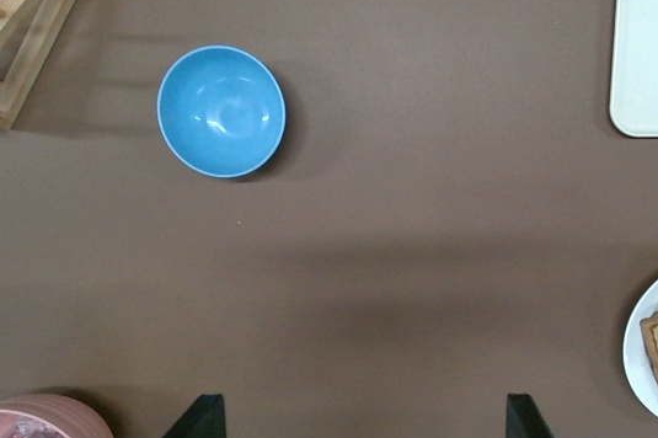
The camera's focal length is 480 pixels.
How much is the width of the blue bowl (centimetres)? 13.5 cm.
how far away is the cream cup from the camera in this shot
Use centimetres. This image doesn't seem to have a cream cup in it.
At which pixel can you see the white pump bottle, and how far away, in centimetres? I can't spot any white pump bottle.
